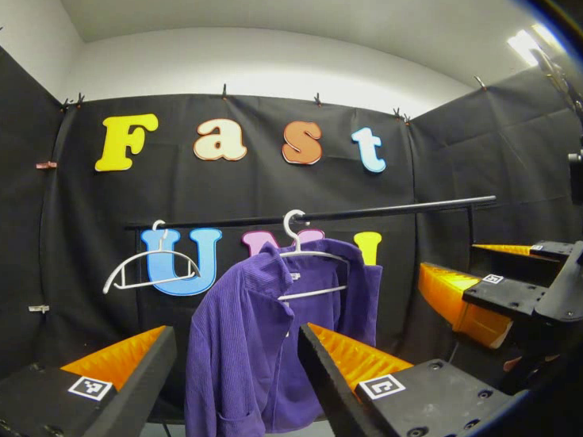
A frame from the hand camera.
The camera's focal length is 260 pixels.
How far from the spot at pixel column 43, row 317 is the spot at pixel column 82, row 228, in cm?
approx. 50.6 centimetres
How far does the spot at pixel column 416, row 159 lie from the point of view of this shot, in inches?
approx. 49.0 inches
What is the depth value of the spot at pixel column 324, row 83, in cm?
approx. 152.6 centimetres
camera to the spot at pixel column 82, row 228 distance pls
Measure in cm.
approx. 77.9 centimetres
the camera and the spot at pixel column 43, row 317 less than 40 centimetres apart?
no
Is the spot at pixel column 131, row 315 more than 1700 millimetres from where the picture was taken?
no
